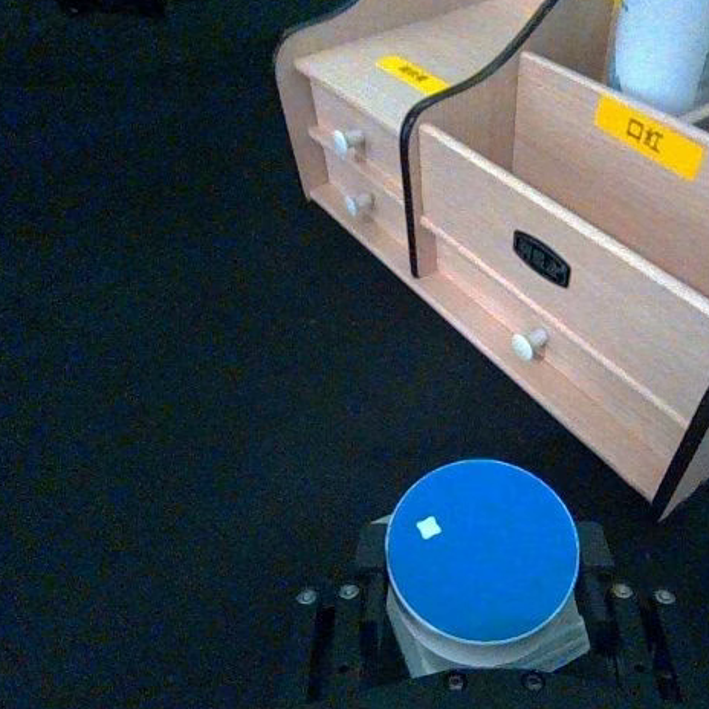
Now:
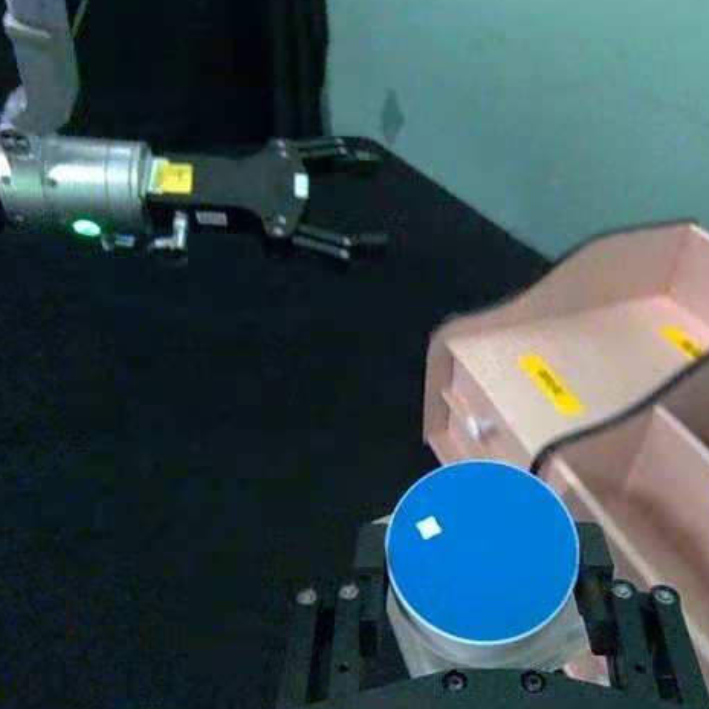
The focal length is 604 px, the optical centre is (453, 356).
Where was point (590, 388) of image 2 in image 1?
[457, 71]
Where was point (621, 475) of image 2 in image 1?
[506, 152]
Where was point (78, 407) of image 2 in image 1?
out of view
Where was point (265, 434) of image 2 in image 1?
[132, 230]
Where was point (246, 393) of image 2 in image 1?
[102, 199]
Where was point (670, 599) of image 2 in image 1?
on the gripper
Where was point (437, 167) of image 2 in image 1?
out of view
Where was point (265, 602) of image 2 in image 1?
[169, 370]
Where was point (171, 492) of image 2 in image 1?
[41, 302]
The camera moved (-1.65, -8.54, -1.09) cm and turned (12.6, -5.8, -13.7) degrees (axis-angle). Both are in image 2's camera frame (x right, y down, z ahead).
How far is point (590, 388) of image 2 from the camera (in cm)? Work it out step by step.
Same point in image 1: (457, 71)
Lens distortion: small
Corrected for the turn = (457, 71) rotated by (-12.6, 5.8, 13.7) degrees = (564, 232)
Parallax in y = 232 - 388 = -156 px
Pixels from centre = 232 - 356 = -124 px
Depth = (focal length * move down - pixels from centre * move ahead) / parallax = (604 * (-8.54) - (-124) * (-1.09)) / (-156) = (-5158.16 - 135.16) / (-156) = -5293.32 / (-156) = 33.9 cm
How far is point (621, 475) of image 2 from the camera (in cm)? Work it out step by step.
Same point in image 1: (506, 152)
Lens distortion: small
Corrected for the turn = (506, 152) rotated by (-12.6, 5.8, 13.7) degrees = (594, 313)
Parallax in y = 313 - 475 = -162 px
Pixels from centre = 313 - 356 = -43 px
Depth = (focal length * move down - pixels from centre * move ahead) / parallax = (604 * (-8.54) - (-43) * (-1.09)) / (-162) = (-5158.16 - 46.87) / (-162) = -5205.03 / (-162) = 32.1 cm
